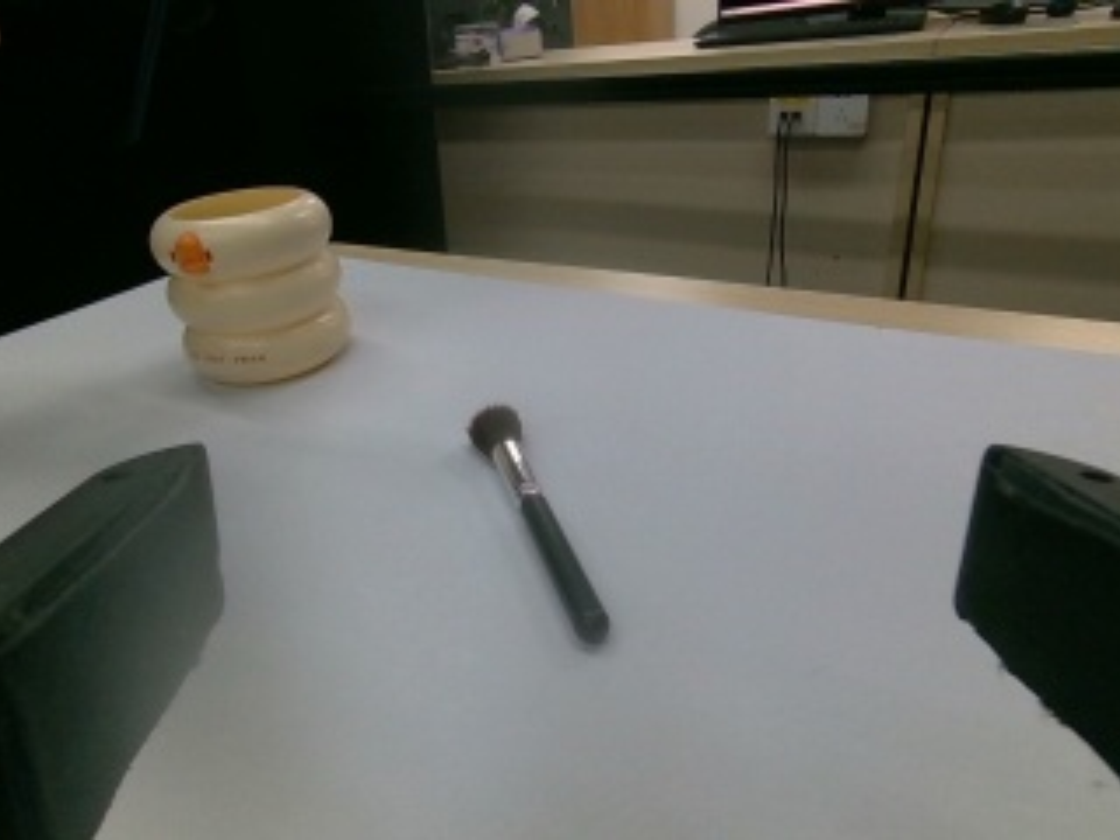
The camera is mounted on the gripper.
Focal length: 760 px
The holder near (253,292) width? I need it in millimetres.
94mm

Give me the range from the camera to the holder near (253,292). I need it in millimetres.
421mm

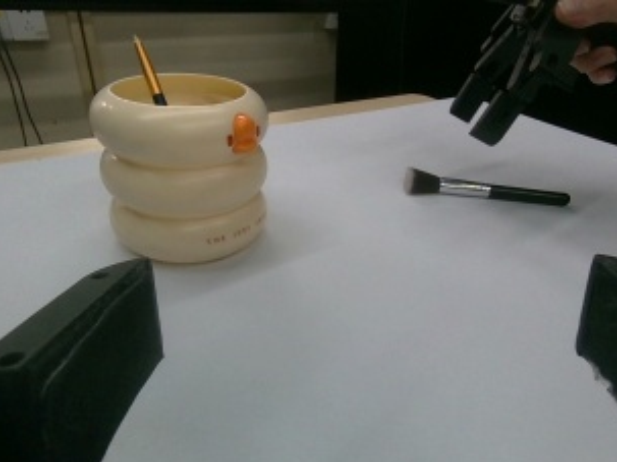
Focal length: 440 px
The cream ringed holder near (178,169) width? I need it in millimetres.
96mm

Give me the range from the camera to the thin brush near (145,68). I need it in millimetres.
280mm

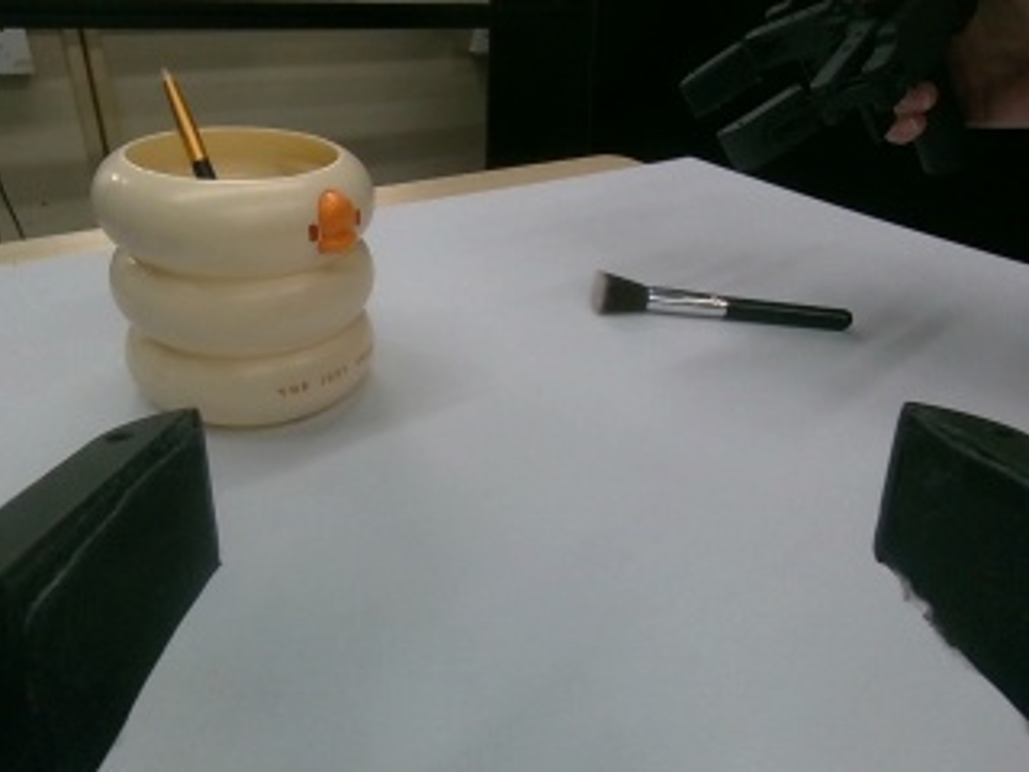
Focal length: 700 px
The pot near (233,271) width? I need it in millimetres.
96mm

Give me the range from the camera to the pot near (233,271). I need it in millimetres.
241mm

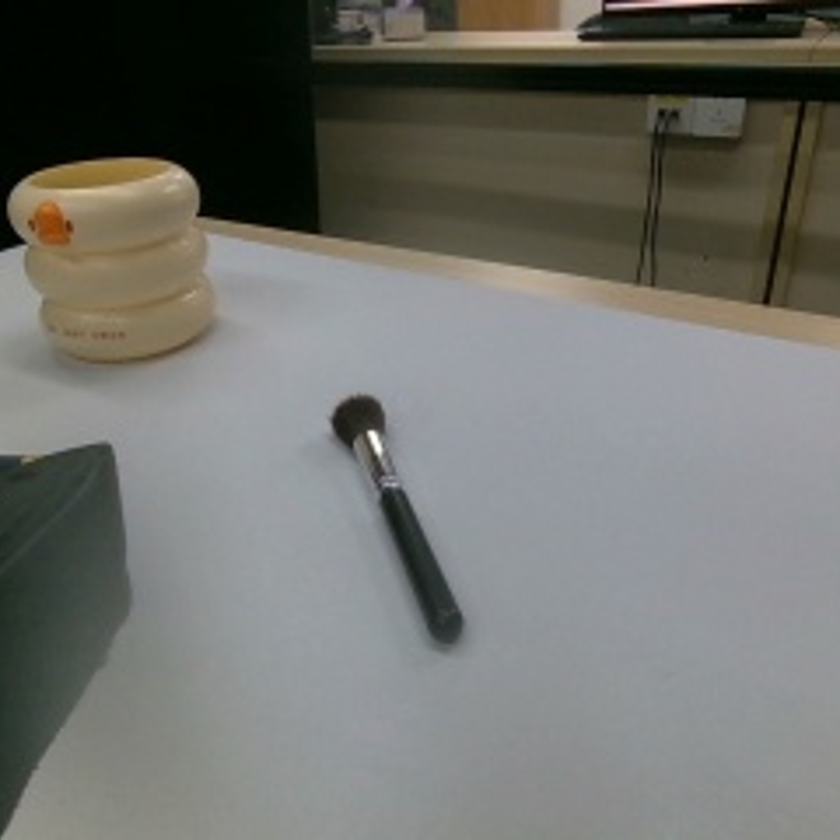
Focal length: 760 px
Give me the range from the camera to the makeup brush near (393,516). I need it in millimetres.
287mm

